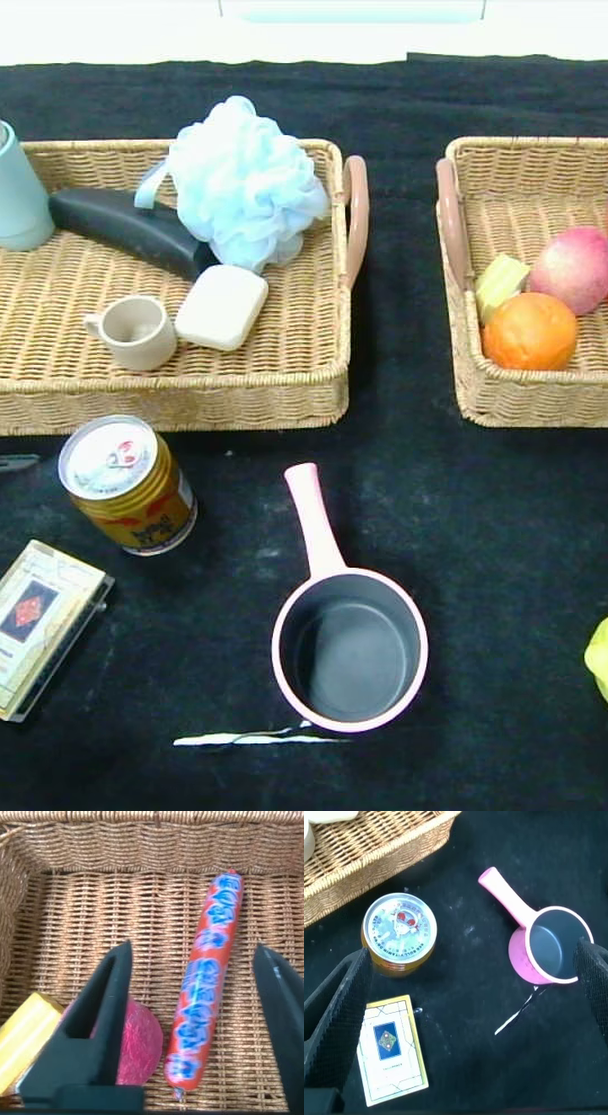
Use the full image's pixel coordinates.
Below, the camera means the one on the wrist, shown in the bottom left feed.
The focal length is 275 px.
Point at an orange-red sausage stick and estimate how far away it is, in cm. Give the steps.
Position in the image: (205, 980)
Edges: (182, 980), (222, 988)
Apparent span = √((222 − 182)² + (988 − 980)²) = 41 px
Actual span ≈ 3.0 cm
Distance from the camera = focal length × actual span / apparent span = 275 × 3.0 / 41 = 20.1 cm
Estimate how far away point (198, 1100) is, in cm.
20.2
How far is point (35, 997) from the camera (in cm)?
19.6
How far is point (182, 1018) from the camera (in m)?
0.19
